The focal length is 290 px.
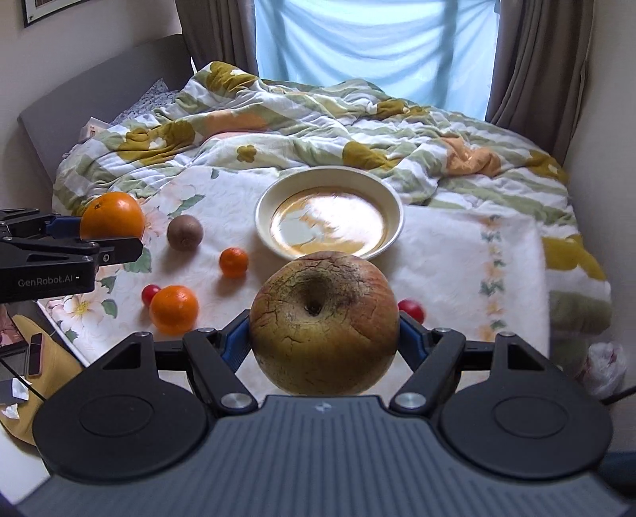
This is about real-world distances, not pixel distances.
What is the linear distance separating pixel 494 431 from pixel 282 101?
109.3cm

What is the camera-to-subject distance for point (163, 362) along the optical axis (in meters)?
0.08

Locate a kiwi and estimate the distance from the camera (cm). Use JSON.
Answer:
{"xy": [185, 233], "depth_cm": 36.5}

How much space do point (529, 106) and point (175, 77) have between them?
1866mm

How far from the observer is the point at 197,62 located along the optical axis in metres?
1.42

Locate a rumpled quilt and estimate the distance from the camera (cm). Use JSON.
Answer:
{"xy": [318, 119], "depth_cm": 97.9}

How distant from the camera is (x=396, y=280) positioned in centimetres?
34.7

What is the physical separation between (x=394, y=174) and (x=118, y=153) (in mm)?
958

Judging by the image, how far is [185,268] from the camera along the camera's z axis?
0.37m

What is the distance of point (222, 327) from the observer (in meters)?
0.31

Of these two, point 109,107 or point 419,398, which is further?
point 109,107

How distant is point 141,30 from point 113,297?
1608 mm

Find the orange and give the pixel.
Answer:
(112, 217)

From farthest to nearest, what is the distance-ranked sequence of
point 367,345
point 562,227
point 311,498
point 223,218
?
1. point 562,227
2. point 223,218
3. point 367,345
4. point 311,498

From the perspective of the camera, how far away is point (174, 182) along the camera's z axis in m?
0.51

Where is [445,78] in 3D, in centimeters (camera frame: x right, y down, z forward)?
(63.0, -84.9, 124.8)

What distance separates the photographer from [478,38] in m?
1.03

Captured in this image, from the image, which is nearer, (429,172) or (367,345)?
(367,345)

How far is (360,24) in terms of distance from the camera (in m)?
1.20

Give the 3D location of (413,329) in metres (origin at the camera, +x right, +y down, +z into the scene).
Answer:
(0.035, 0.032, 0.106)
